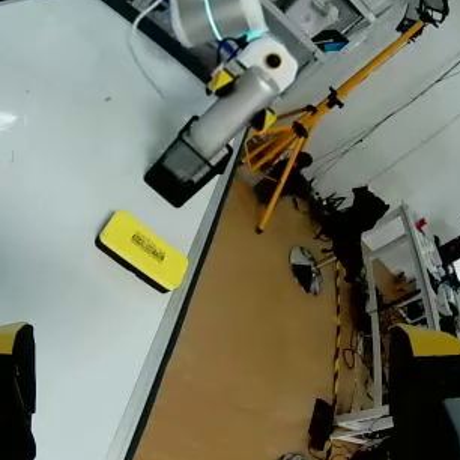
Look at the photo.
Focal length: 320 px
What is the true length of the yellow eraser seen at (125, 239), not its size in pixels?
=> Around 4.3 inches long.
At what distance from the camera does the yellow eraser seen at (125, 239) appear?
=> It's roughly 13.7 inches from the lens.
